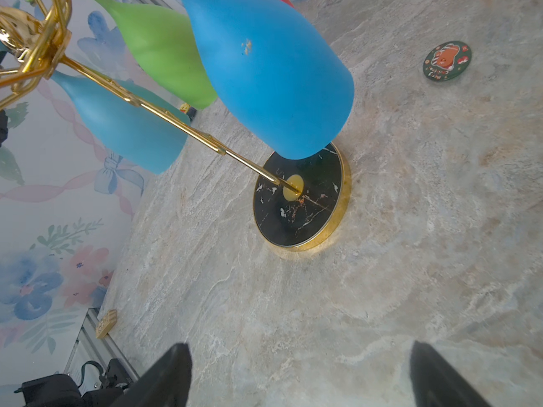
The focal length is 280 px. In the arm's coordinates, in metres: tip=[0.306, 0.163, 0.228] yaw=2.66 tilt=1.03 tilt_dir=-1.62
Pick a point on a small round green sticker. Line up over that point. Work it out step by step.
Small round green sticker: at (446, 61)
Going straight down, the gripper lands at: (433, 342)
Error right in the picture ≈ 0.069 m
Error up in the picture ≈ 0.271 m
Picture right, in the arm's axes = (cos(yaw), sin(yaw)) = (cos(2.66), sin(2.66)) = (-0.886, 0.463)
Picture up, in the arm's axes = (-sin(yaw), cos(yaw)) = (-0.463, -0.886)
Move = error right · picture right + error up · picture up = 0.069 · (-0.886, 0.463) + 0.271 · (-0.463, -0.886) = (-0.187, -0.208) m
New position = tip + move = (0.306, 0.163) + (-0.187, -0.208) = (0.119, -0.045) m
Distance to move = √((-0.187)² + (-0.208)²) = 0.280 m
Lined up before moving (within 0.02 m)? 0.280 ≥ 0.02, so no
